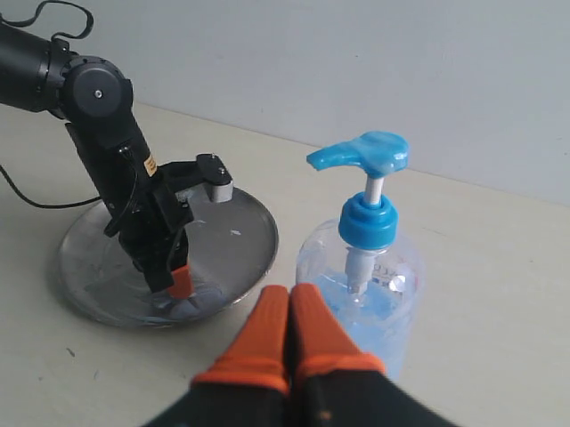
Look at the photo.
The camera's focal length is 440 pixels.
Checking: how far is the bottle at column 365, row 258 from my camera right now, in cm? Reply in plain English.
Estimated at 27.2 centimetres.
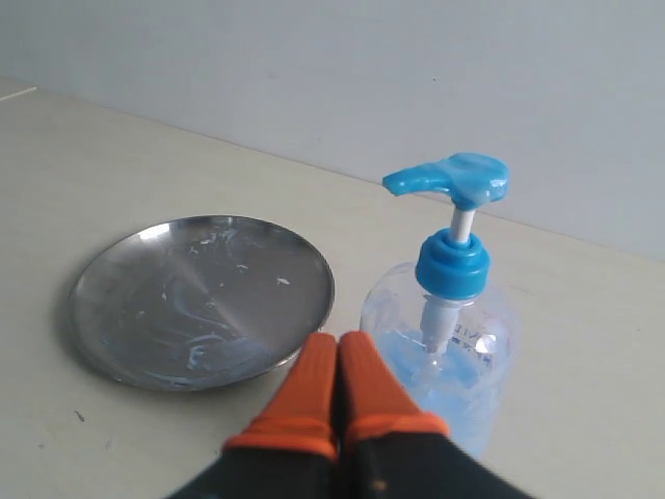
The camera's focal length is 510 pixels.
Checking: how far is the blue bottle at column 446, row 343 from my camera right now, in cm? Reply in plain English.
Estimated at 26.2 centimetres.
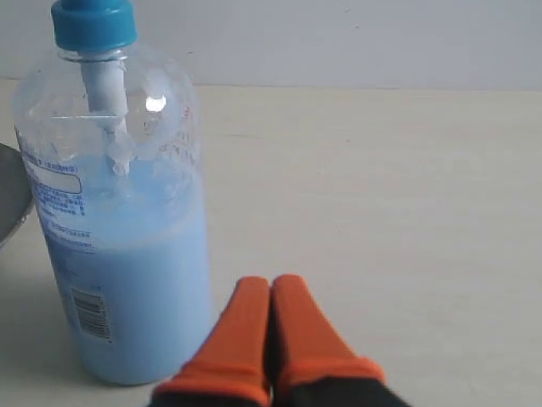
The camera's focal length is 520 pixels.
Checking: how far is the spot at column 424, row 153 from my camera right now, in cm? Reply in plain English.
Estimated at 55.2 centimetres.
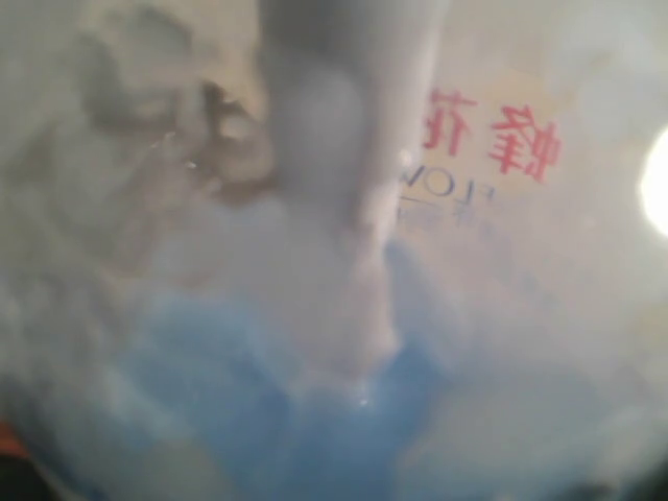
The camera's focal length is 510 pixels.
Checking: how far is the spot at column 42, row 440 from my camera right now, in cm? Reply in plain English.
Estimated at 18.3 centimetres.
